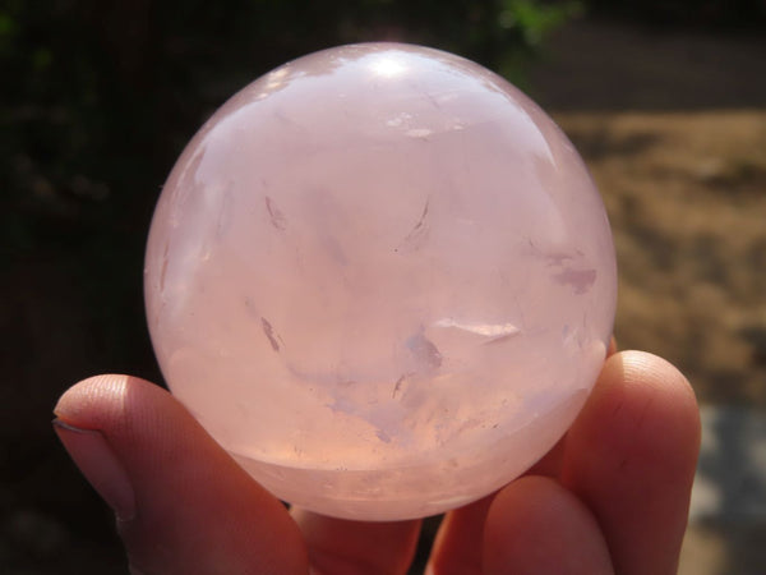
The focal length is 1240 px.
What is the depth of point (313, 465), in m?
0.168
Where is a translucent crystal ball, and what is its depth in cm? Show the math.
Location: (379, 281)
Endpoints: (291, 63), (471, 500)
Size in the image = sqrt((471 - 291)^2 + (500 - 63)^2) = 473 px
Physical size ≈ 6.3 cm
Distance from the camera = focal length * physical size / size in the image = 1240 * 6.3 / 473 = 16.5 cm
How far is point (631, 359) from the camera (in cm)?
19.3
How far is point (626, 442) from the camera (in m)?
0.188
